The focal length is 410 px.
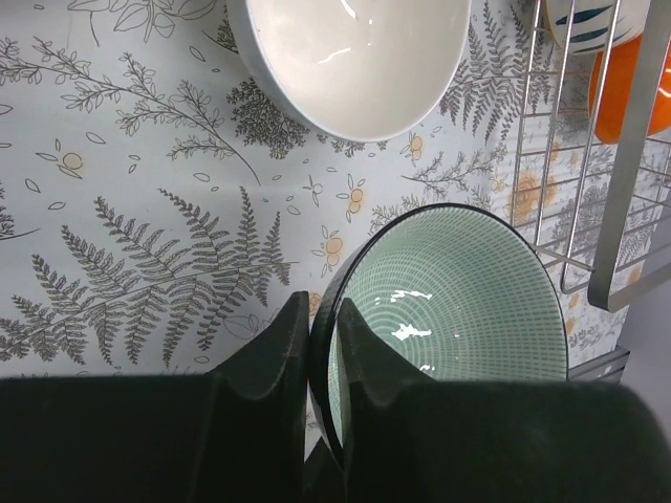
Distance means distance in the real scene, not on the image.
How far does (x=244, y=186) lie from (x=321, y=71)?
0.244 ft

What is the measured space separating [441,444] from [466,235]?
0.141 metres

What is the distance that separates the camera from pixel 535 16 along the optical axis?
0.936ft

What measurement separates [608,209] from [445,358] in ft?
0.523

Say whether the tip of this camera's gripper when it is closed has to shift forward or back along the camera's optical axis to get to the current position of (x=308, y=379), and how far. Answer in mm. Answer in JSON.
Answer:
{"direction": "back", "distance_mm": 26}

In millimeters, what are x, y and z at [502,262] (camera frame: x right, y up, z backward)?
(72, -3, -168)

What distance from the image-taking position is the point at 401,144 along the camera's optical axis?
28.3 centimetres

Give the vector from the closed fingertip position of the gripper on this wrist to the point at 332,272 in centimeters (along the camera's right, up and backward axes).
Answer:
(0.5, 0.6, -13.3)

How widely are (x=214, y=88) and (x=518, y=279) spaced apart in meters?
0.169

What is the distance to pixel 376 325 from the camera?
18.9 cm

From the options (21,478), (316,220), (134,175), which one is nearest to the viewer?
(21,478)

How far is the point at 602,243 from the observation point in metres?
0.267

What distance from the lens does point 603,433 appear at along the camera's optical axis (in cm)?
3.1

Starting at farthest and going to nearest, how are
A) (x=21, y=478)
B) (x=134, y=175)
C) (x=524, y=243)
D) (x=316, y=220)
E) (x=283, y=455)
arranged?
1. (x=316, y=220)
2. (x=134, y=175)
3. (x=524, y=243)
4. (x=283, y=455)
5. (x=21, y=478)

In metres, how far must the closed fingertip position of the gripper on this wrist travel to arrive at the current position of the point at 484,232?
0.069

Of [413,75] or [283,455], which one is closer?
[283,455]

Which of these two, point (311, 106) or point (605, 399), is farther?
point (311, 106)

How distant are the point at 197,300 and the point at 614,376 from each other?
0.726m

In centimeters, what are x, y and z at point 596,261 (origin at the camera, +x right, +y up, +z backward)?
(18.0, -0.4, -27.2)

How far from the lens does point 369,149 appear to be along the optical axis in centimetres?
27.0

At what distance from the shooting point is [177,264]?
0.726 feet

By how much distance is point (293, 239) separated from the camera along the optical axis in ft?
0.844

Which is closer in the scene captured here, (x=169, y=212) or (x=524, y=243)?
(x=524, y=243)

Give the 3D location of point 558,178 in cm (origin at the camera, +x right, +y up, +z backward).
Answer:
(23.1, 7.7, -40.8)

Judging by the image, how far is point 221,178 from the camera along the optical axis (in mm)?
221

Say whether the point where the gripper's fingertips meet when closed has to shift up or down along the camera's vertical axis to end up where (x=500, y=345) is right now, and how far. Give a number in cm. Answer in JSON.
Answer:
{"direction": "down", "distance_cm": 2.1}

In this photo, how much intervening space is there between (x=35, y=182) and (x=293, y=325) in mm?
144
